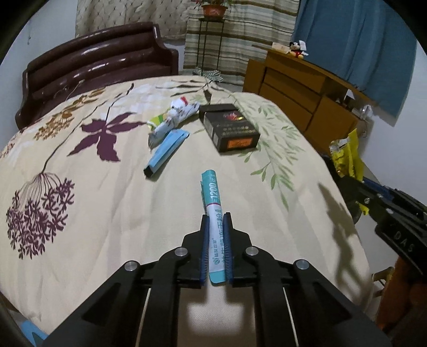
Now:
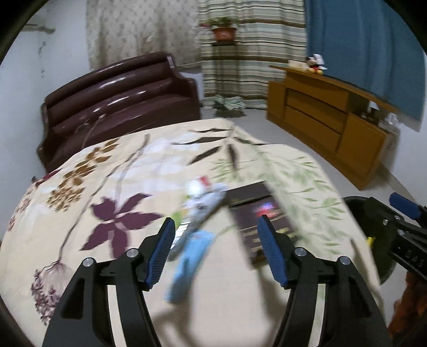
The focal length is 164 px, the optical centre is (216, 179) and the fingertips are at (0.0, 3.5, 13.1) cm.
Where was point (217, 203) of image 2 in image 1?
[193, 112]
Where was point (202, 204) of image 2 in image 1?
[181, 109]
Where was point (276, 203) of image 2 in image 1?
[241, 114]
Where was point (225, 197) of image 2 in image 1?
[201, 109]
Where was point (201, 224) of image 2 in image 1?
[179, 125]
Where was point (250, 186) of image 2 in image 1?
[222, 104]
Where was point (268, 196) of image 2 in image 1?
[236, 110]
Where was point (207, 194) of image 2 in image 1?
[185, 106]
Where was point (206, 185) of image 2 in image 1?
[185, 102]
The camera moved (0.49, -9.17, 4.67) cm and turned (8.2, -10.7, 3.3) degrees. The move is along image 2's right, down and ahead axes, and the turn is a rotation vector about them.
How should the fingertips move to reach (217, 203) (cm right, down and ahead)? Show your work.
Match in image 1: (193, 112)
Lens distortion: too large to triangulate
Depth ≈ 18.9 cm
Right of the camera = (x − centre x) × depth ÷ focal length = (217 − 216) × 18.9 ÷ 164 = 0.1 cm
Down from the camera = (y − centre y) × depth ÷ focal length = (203 − 179) × 18.9 ÷ 164 = 2.8 cm
From the fingertips = (right, down, depth) − fingertips = (0.1, 2.8, 18.9) − (0.0, 3.5, 13.1) = (0.1, -0.7, 5.8) cm
Between the fingers? no
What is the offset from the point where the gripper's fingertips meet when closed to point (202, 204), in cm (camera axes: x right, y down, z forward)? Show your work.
Match in image 1: (181, 109)
Lens distortion: too large to triangulate
Depth ≈ 18.3 cm
Right of the camera = (x − centre x) × depth ÷ focal length = (202 − 216) × 18.3 ÷ 164 = -1.6 cm
Down from the camera = (y − centre y) × depth ÷ focal length = (204 − 179) × 18.3 ÷ 164 = 2.8 cm
From the fingertips = (right, down, depth) − fingertips = (-1.6, 2.8, 18.3) − (0.0, 3.5, 13.1) = (-1.6, -0.7, 5.2) cm
Between the fingers? no
